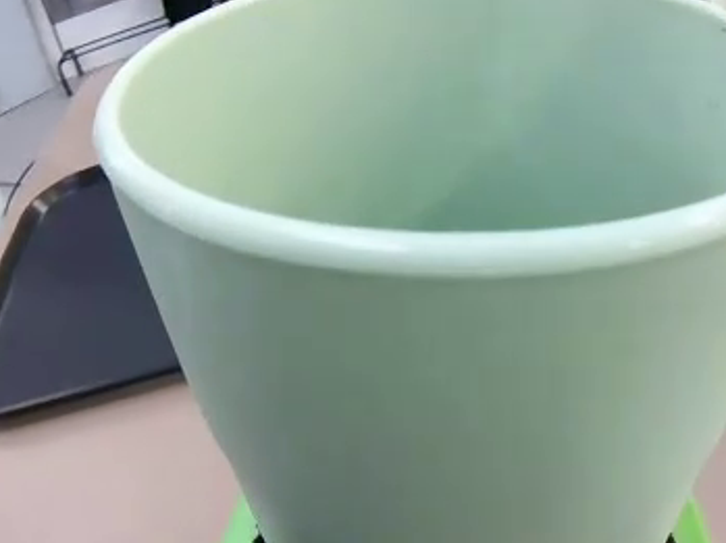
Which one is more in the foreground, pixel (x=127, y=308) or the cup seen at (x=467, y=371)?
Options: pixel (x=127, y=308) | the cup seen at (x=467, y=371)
the cup seen at (x=467, y=371)
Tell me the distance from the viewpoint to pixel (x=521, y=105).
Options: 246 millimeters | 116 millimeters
116 millimeters
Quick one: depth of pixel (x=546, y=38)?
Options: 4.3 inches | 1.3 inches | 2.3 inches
4.3 inches
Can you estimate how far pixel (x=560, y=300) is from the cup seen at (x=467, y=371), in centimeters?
1.0 centimeters
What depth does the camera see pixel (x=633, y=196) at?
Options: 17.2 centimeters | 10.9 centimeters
10.9 centimeters
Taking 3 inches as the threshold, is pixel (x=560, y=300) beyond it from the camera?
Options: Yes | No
No
